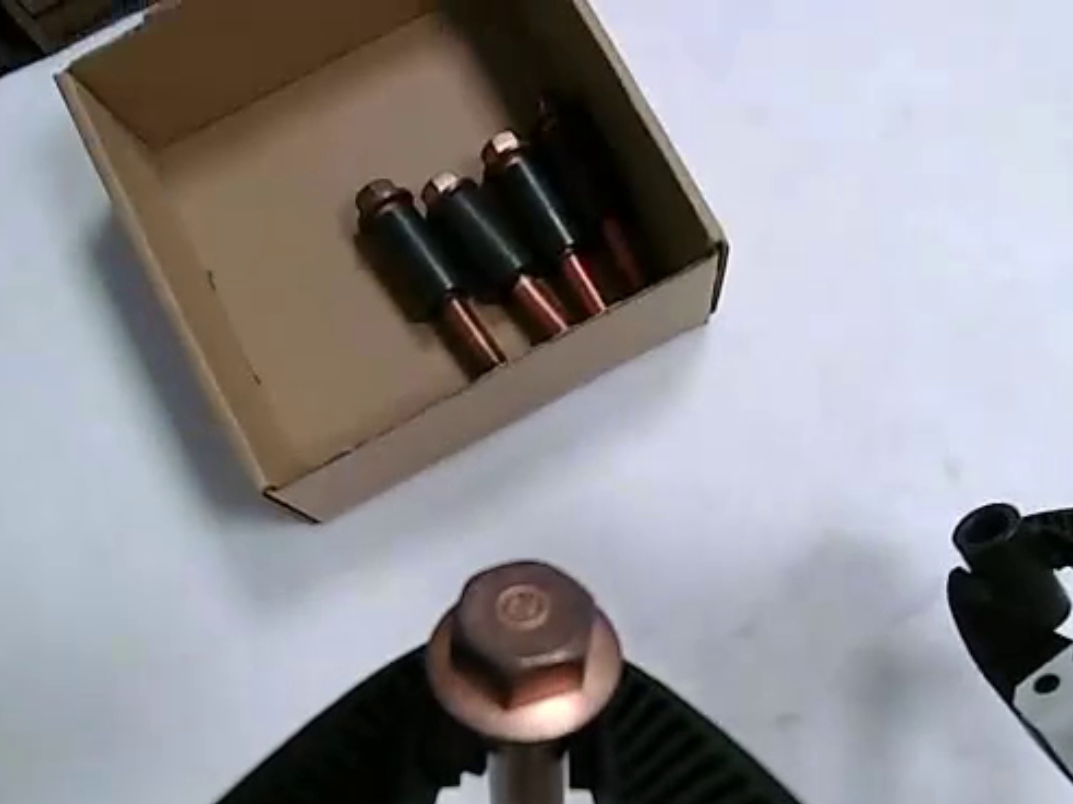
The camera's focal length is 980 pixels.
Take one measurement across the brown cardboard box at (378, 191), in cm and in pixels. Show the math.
Physical size ≈ 14.9 cm
Endpoints: (163, 304), (619, 66)
Size in pixels = sqrt((619 - 163)^2 + (304 - 66)^2) = 514 px
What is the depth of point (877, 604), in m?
0.303
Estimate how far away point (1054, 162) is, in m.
0.325
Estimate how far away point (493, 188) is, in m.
0.324
